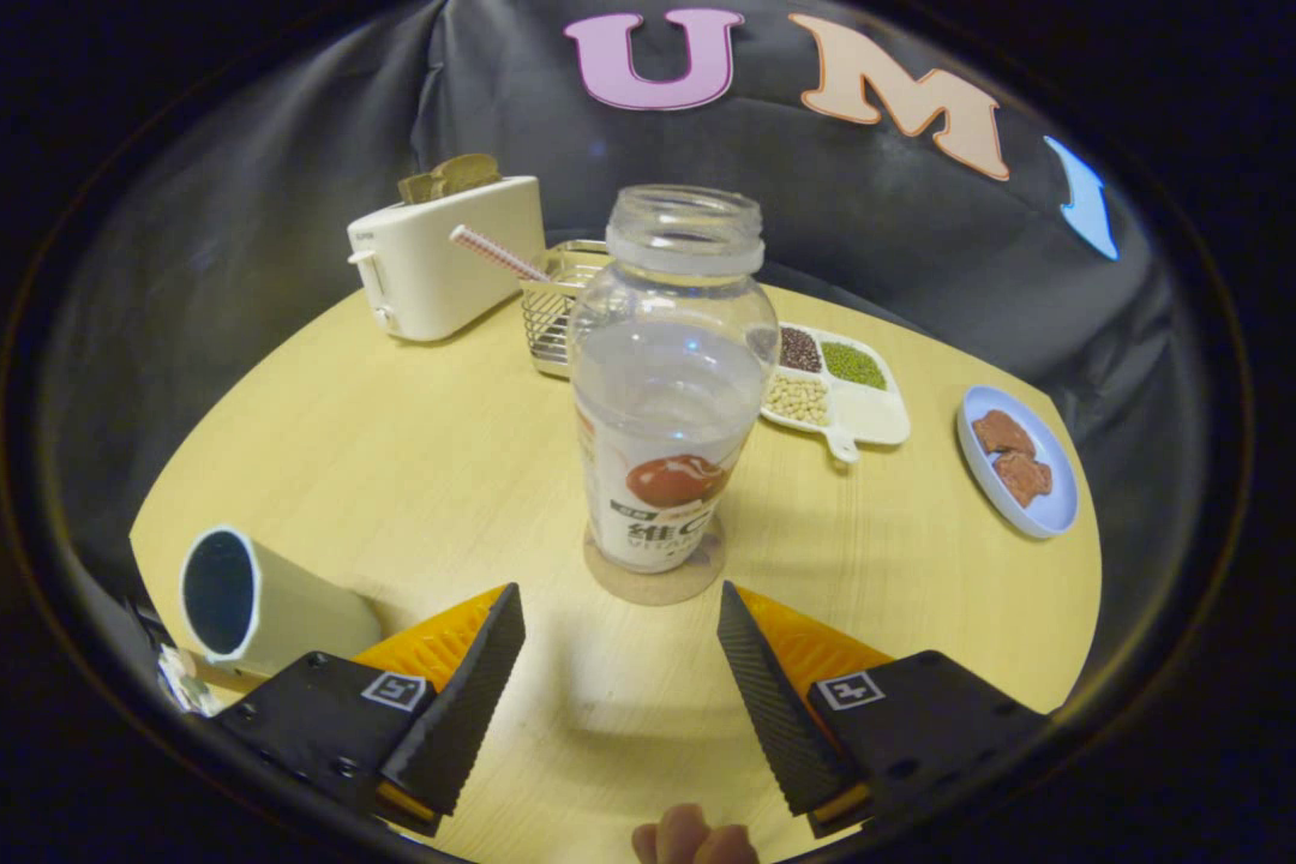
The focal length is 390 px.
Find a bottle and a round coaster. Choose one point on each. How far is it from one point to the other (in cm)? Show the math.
Bottle: pixel (671, 383), depth: about 9.0 cm
Round coaster: pixel (653, 581), depth: about 20.2 cm
Gap across the image: about 10.1 cm
Depth gap = 20.2 - 9.0 = 11.2 cm
Total distance = sqrt(gap across the image^2 + depth gap^2) = sqrt(10.1^2 + 11.2^2) = 15.1 cm
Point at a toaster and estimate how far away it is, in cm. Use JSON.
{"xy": [445, 255], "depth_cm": 30.4}
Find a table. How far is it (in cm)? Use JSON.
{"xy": [385, 456], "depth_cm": 26.7}
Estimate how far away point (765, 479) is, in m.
0.251
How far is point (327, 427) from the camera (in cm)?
28.7
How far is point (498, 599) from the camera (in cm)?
12.5
